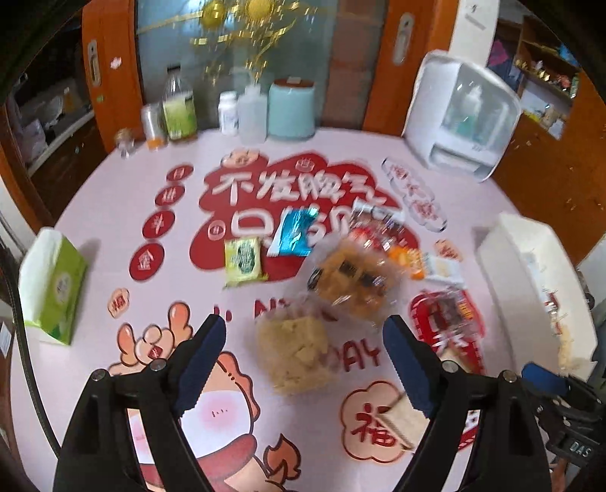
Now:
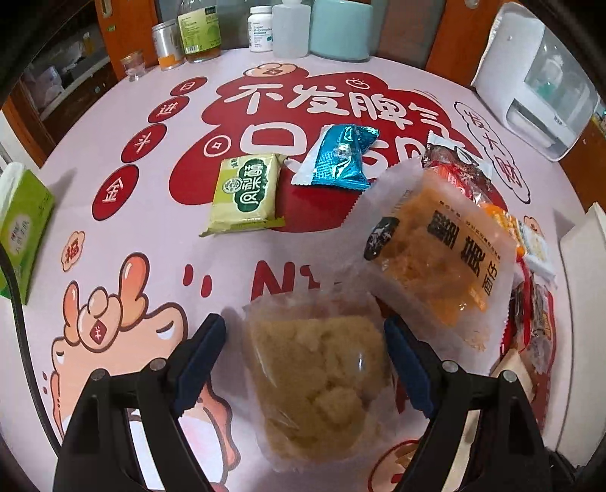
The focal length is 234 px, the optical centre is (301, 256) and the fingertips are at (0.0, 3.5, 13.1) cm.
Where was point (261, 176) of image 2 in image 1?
[251, 252]
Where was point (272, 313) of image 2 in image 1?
[267, 321]
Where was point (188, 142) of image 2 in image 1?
[194, 227]
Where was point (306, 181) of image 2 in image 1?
[276, 252]
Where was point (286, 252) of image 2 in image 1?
[270, 293]
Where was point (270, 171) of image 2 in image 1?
[255, 249]
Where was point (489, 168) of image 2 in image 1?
[403, 215]
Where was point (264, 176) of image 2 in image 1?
[252, 252]
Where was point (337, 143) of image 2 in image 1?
[292, 224]
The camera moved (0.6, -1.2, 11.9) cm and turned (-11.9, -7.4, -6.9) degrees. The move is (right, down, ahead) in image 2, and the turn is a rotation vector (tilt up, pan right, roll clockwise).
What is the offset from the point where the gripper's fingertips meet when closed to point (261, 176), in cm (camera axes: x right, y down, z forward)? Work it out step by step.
Same point in image 1: (251, 252)
Lens distortion: small
Without the rotation = (251, 252) rotated by (11.9, 7.4, 6.9) degrees = (285, 199)
Parallax in x = 285 − 261 = 24 px
Pixels from centre = 285 − 301 = -16 px
Depth = (focal length × move right − pixels from centre × move ahead) / parallax = (234 × 0.6 − (-16) × 11.9) / 24 = (140.4 − (-190.4)) / 24 = 330.8 / 24 = 13.8 cm
Right of the camera ≈ -2.5 cm
Down from the camera ≈ -5.0 cm
Offset = (right, down, depth) − fingertips = (-2.5, -5.0, 13.8) − (0.0, 3.5, 13.1) = (-2.5, -8.5, 0.7) cm
Between the fingers? no
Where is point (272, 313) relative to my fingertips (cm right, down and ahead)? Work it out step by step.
Same point in image 1: (267, 321)
Lens distortion: too large to triangulate
Depth ≈ 10.0 cm
Right of the camera = (x − centre x) × depth / focal length = (272 − 301) × 10.0 / 234 = -1.2 cm
Down from the camera = (y − centre y) × depth / focal length = (313 − 256) × 10.0 / 234 = 2.4 cm
Offset = (right, down, depth) − fingertips = (-1.2, 2.4, 10.0) − (0.0, 3.5, 13.1) = (-1.2, -1.1, -3.1) cm
Between the fingers? maybe
